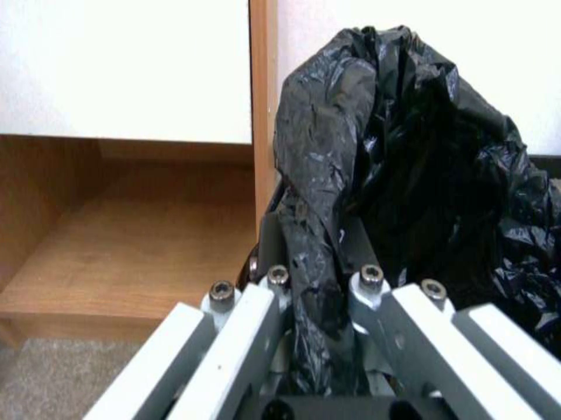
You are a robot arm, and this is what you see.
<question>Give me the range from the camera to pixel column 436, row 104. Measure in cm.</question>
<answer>15.5</answer>
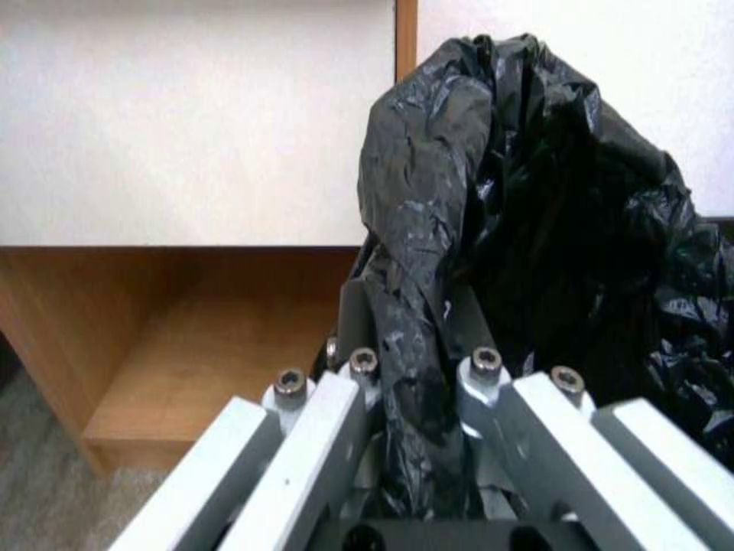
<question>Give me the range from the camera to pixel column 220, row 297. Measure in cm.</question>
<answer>58.3</answer>
